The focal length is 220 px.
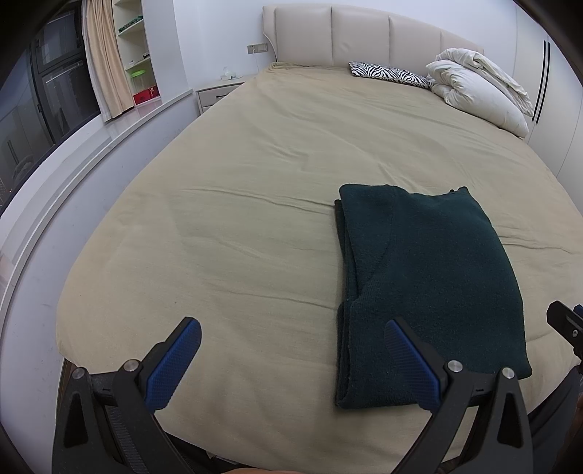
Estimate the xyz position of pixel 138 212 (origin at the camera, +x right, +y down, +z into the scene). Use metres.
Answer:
(-0.256, -0.064, 0.307)

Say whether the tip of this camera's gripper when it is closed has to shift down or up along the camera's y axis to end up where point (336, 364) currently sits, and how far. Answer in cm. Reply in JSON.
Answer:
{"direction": "down", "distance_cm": 6.2}

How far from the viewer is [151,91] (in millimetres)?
1355

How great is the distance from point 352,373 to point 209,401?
12.3 centimetres

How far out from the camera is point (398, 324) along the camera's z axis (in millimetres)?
95

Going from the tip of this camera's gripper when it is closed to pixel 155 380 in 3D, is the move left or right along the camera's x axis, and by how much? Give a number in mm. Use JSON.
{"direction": "left", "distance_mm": 47}

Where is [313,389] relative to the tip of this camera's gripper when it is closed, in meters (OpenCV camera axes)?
(0.018, 0.080, 0.027)

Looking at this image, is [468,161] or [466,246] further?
[468,161]

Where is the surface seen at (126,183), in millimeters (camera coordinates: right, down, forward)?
(-931, -376, 969)

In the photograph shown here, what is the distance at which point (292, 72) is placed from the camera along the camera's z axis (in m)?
1.107

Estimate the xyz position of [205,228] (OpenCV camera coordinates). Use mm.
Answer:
(-111, -27, 272)

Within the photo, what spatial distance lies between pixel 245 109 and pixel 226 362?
676 mm

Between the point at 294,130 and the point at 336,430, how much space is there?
515 mm

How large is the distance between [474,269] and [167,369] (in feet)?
0.835

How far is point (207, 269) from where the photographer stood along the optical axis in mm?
234

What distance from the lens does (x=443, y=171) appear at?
1.134 ft

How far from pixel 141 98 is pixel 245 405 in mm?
2425

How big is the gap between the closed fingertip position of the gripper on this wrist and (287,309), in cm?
7.6

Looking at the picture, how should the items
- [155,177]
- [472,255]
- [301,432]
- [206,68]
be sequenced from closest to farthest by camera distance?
[301,432]
[472,255]
[155,177]
[206,68]

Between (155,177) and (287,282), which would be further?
(155,177)

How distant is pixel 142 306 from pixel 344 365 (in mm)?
219

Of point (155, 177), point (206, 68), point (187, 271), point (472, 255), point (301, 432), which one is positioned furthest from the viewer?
point (206, 68)

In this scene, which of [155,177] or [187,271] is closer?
[187,271]

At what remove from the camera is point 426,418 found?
0.126 metres

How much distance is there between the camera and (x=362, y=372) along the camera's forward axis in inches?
5.63

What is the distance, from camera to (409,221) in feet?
0.743

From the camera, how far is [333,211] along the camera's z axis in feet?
0.915
